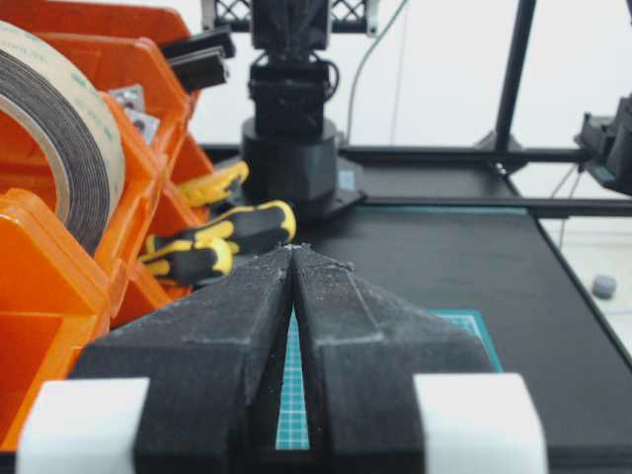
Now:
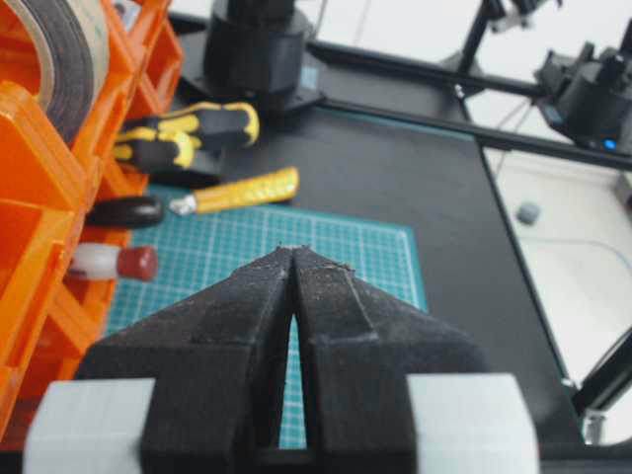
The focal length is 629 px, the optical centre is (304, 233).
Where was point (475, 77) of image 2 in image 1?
[514, 153]
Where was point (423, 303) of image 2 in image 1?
hidden
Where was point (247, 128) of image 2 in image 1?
[283, 224]
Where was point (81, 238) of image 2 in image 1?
hidden
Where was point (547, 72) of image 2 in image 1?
[588, 135]
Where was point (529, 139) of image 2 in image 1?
[585, 202]
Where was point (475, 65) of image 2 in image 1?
[512, 141]
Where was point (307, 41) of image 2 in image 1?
[339, 148]
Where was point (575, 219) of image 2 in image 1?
out of view
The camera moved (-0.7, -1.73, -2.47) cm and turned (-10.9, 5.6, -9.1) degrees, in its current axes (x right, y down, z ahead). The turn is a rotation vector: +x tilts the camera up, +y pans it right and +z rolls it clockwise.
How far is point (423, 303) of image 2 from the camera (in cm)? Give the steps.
Same point in image 1: hidden, so can't triangulate
Estimated depth ≈ 59.4 cm
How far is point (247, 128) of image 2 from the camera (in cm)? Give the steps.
Same point in image 1: (283, 224)
Lens distortion: small
Without the rotation = (283, 224) rotated by (10.9, -5.6, 9.1) degrees = (231, 94)
Shift in y = 94 - 128 = -34 px
Pixels from centre = 94 - 233 = -139 px
Depth = (focal length × move down - pixels from centre × move ahead) / shift = (629 × (-1.73) - (-139) × (-2.47)) / (-34) = (-1088.17 - 343.33) / (-34) = -1431.5 / (-34) = 42.1 cm
